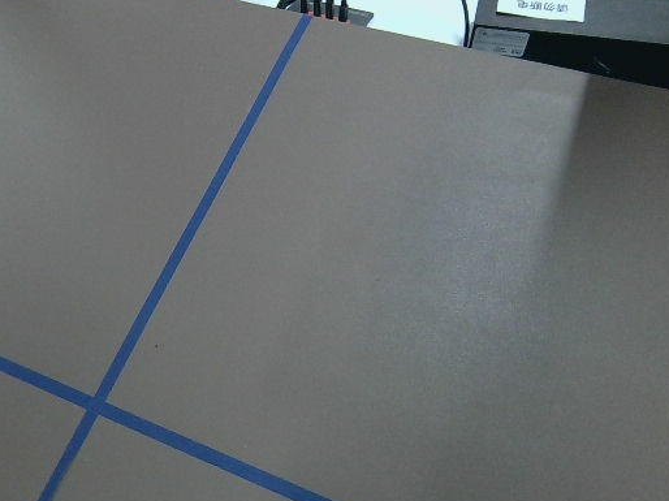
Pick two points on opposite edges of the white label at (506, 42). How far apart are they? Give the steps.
Physical span: about 5.2 cm
Endpoints: (472, 39), (526, 45)
Span in the image = sqrt((526 - 472)^2 + (45 - 39)^2) = 54 px
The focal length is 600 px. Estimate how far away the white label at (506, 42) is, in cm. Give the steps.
Depth = focal length * physical span / span in the image = 600 * 5.2 / 54 = 57.8 cm
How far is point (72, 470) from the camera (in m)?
0.421
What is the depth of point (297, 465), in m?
0.403
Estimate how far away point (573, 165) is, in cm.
46.5
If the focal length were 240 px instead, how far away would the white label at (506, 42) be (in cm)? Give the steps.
Depth = focal length * physical span / span in the image = 240 * 5.2 / 54 = 23.1 cm
